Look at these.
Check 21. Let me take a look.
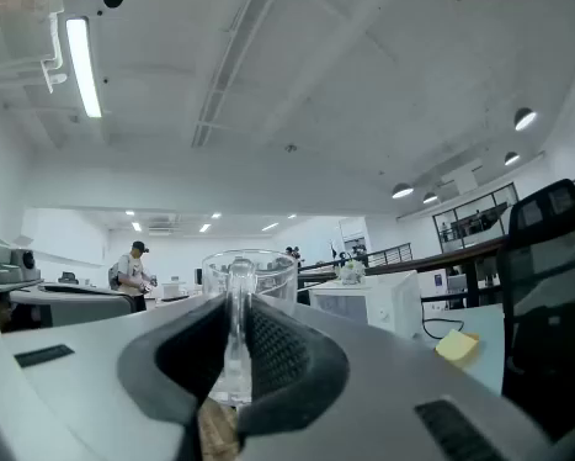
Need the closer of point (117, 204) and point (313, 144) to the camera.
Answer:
point (117, 204)
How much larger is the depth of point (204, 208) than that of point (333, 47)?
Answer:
110 cm
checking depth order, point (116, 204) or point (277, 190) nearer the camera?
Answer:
point (116, 204)
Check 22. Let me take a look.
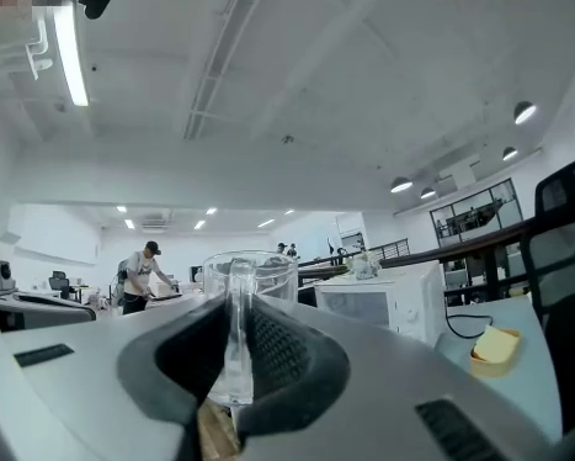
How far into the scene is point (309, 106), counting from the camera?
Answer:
273 cm
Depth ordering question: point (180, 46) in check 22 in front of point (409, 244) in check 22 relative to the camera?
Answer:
yes
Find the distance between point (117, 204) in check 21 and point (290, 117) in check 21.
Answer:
320 cm
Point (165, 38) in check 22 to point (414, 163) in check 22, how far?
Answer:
628 cm
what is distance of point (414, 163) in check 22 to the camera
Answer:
489 cm
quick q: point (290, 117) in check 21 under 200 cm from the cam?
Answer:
no
